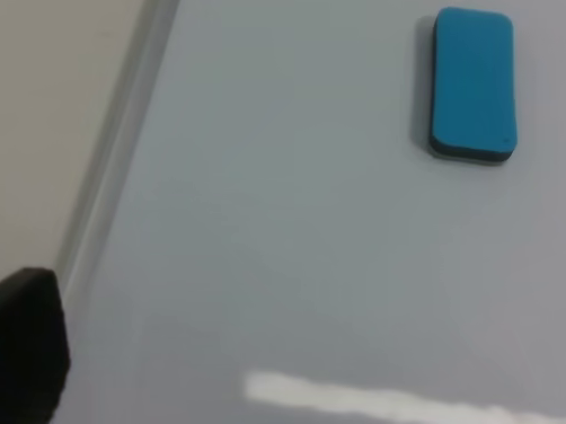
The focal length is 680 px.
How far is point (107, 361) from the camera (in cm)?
31.8
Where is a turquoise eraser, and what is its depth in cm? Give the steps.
Position in the image: (472, 125)
Opposite edges: (433, 83), (513, 86)
Size in the image = √((513 − 433)² + (86 − 83)²) = 80 px
Real size ≈ 4.9 cm
Distance = focal length × real size / size in the image = 680 × 4.9 / 80 = 41.7 cm
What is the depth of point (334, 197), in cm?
38.5
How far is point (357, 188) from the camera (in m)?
0.39
